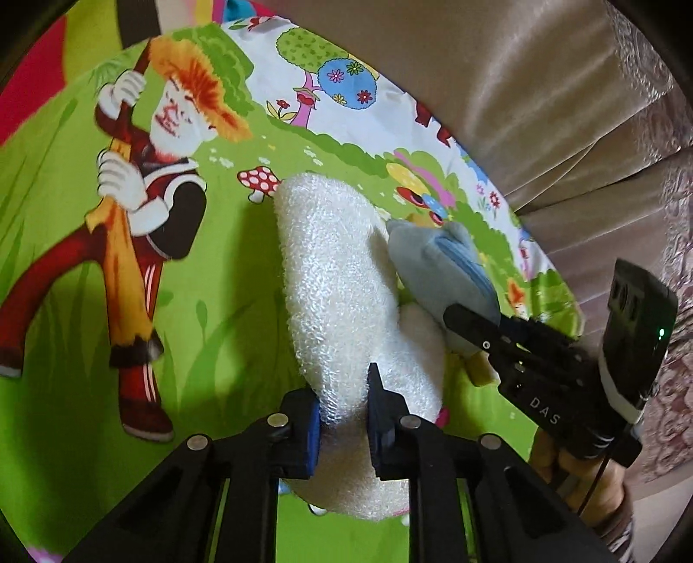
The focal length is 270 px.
Is the white plush located at (334, 277) nearer to the point the photo was taken from than the spot at (296, 439)? -> No.
What is the true 3D distance from the spot at (347, 491) to the white plush located at (334, 277)? -> I get 94 millimeters.
distance the spot at (474, 286) and the spot at (338, 237) -> Straight line: 93 millimeters.
Now find how far the spot at (430, 441) is from the spot at (296, 439). -> About 41 millimeters, straight-line.
Of the two, the spot at (347, 491) and the spot at (224, 268), which is closest to the camera? -> Going with the spot at (347, 491).
Next, the distance between the spot at (224, 268) and the spot at (173, 415). -> That's roughly 85 millimeters.
Could you estimate how far the spot at (474, 286) is from the camera? -> Around 157 millimeters.
